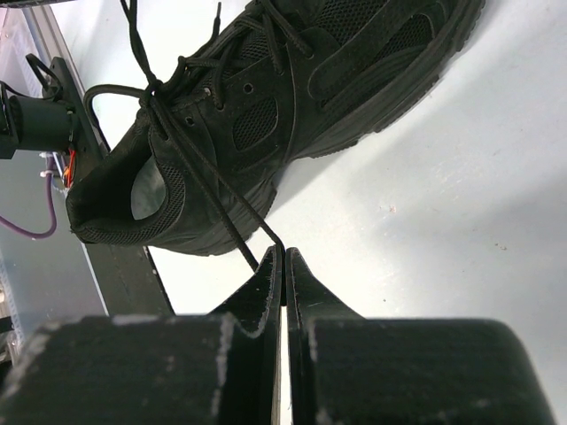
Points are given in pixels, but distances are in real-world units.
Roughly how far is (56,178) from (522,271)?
1.871ft

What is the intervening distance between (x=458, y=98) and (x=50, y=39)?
559 mm

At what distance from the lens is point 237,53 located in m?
0.16

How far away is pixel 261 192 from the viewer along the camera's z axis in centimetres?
24.0

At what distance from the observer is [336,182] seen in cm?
23.3

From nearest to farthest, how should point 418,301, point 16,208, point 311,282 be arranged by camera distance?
point 311,282 → point 418,301 → point 16,208

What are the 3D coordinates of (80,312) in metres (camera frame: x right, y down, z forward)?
(-0.292, 0.137, 0.483)

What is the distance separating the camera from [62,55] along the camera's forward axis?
467mm

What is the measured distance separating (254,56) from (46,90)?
17.59 inches

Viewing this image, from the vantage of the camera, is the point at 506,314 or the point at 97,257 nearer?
the point at 506,314

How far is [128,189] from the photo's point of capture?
248 mm

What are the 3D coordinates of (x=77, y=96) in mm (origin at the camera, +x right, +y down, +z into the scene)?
(-268, -151, 438)

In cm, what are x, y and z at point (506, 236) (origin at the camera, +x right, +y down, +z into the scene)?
(11.3, 1.1, 17.6)

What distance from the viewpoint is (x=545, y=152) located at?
16.4cm

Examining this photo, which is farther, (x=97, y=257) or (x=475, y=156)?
(x=97, y=257)

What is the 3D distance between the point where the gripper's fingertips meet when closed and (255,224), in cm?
12.0

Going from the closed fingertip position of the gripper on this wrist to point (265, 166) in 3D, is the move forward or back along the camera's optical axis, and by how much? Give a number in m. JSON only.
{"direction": "forward", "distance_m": 0.043}

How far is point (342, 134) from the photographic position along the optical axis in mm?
200

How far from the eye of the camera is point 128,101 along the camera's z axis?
1.241ft

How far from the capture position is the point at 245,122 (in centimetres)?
16.4

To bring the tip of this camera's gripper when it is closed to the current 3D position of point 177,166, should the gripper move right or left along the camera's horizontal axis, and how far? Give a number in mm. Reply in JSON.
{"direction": "left", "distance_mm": 54}

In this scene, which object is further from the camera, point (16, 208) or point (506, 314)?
point (16, 208)

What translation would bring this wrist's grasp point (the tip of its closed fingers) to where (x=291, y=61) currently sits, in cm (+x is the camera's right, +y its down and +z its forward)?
(0.3, -8.4, 0.2)

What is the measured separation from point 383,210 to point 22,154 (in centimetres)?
63.3

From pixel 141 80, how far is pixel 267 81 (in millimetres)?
263

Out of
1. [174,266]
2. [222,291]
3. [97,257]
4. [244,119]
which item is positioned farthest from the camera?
[97,257]

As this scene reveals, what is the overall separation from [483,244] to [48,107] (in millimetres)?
474
